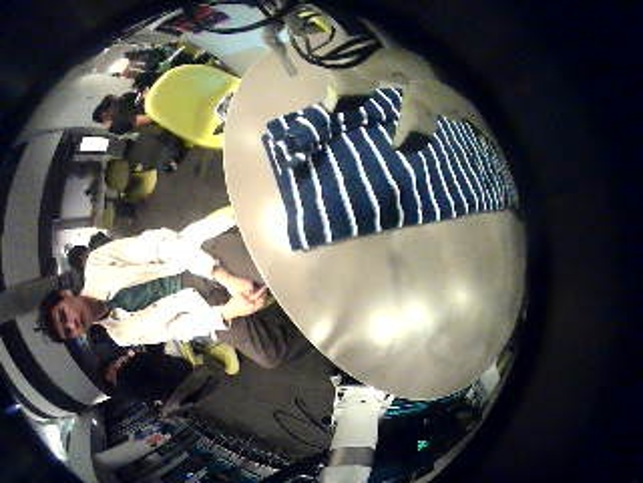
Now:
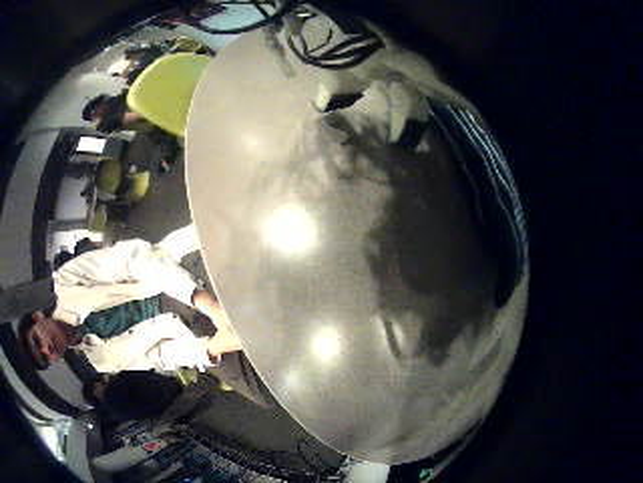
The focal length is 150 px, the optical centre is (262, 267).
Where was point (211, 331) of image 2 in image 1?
[224, 300]
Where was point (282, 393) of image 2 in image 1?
[276, 290]
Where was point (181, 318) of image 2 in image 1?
[200, 292]
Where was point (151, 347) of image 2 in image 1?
[171, 319]
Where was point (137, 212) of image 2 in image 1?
[146, 208]
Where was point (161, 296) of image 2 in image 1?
[184, 274]
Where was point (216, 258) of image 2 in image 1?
[246, 226]
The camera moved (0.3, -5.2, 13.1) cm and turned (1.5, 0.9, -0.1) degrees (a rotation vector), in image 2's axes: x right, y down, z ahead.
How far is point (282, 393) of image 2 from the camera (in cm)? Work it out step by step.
Same point in image 1: (276, 290)
Lens distortion: too large to triangulate
Estimated depth ≈ 9.0 cm
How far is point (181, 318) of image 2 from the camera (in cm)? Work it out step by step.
Same point in image 1: (200, 292)
Lens distortion: too large to triangulate
Estimated depth ≈ 46.6 cm
